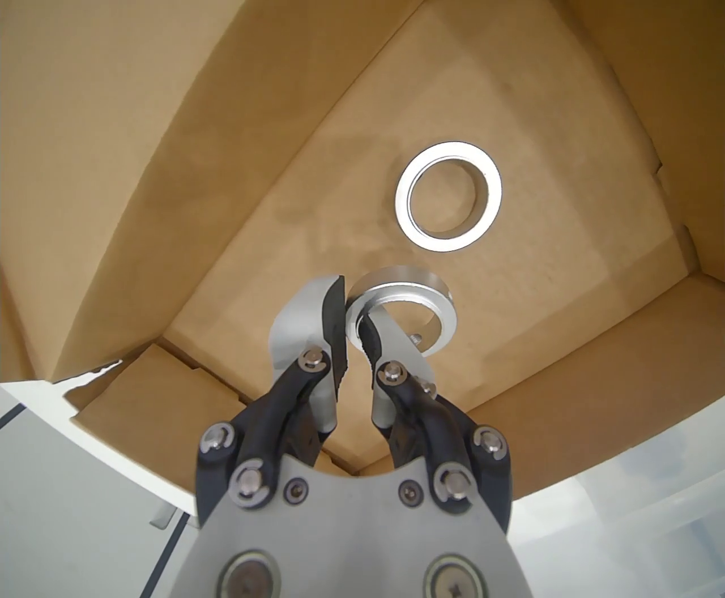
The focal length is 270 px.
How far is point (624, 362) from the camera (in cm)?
14.5
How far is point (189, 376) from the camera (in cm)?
19.1
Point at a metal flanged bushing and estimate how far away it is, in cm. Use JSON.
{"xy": [461, 152], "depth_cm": 11.6}
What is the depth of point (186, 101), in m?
0.077
